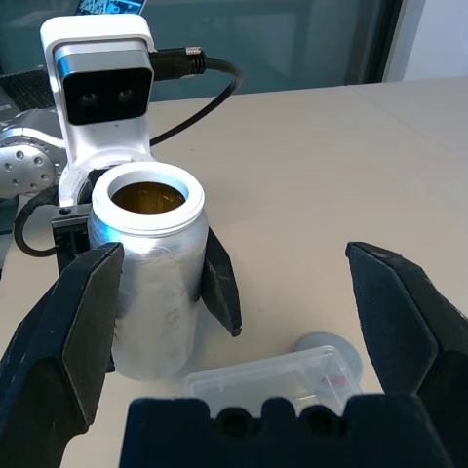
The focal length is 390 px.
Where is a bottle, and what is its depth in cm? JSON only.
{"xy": [146, 204], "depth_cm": 18.1}
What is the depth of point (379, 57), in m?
1.355
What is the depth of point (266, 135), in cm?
61.9
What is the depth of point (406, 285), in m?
0.093
